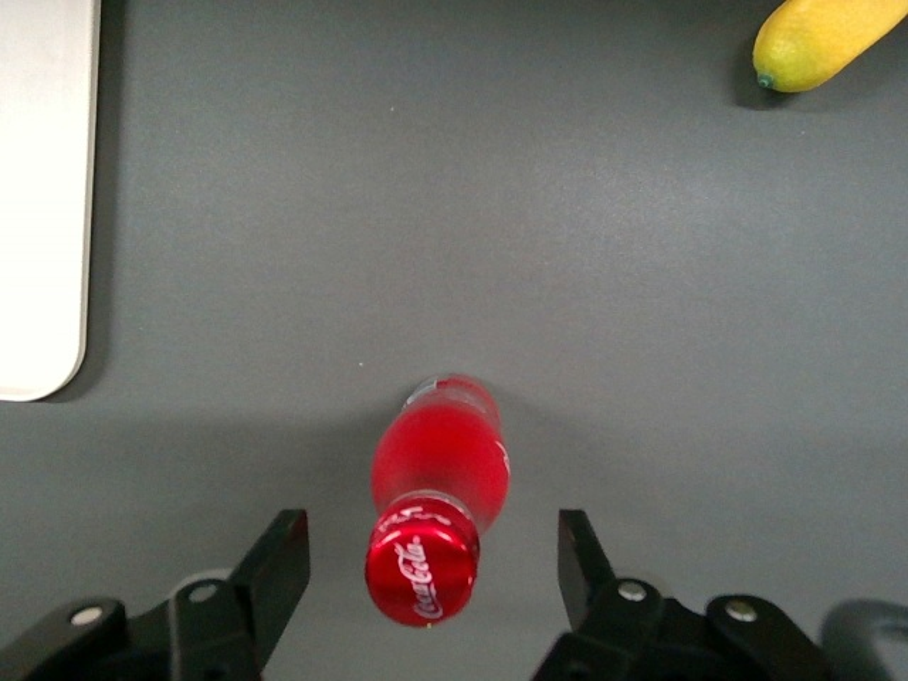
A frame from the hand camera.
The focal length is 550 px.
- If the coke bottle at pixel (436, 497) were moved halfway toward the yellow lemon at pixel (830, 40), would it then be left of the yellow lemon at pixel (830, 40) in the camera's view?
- Yes
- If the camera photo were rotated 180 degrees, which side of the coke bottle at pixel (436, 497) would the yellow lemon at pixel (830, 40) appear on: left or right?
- Left
